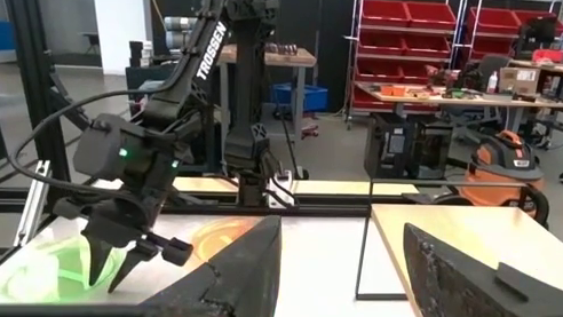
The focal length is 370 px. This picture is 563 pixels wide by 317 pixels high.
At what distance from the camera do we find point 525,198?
2.043 m

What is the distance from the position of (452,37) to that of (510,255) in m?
4.191

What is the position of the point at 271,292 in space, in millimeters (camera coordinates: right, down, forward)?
(-2, 32, 89)

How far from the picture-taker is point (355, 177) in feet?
9.677

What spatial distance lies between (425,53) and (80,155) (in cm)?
413.7

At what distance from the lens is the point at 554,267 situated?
338mm

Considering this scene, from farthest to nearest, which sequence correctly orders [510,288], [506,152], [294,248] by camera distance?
[506,152] > [294,248] > [510,288]

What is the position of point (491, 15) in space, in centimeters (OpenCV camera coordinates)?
(227.8, -155.2, 389.6)

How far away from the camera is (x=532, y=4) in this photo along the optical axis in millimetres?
4144

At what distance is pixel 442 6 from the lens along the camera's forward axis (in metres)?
3.911

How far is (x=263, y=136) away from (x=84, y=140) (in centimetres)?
32.3

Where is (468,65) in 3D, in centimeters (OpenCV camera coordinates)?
(170.7, -84.5, 328.8)

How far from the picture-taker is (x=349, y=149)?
3586 mm

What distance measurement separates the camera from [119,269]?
50.5 centimetres

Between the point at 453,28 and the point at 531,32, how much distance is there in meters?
0.741

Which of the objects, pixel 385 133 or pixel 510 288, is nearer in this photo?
pixel 510 288

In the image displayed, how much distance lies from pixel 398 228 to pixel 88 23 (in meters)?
5.282

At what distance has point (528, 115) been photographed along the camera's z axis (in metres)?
3.484

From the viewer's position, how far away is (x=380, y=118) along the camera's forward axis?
297.1cm

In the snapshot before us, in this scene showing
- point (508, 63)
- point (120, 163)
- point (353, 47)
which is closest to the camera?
point (120, 163)

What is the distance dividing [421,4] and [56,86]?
13.442ft

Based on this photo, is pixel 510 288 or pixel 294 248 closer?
pixel 510 288

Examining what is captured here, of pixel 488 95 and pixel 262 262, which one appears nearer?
pixel 262 262
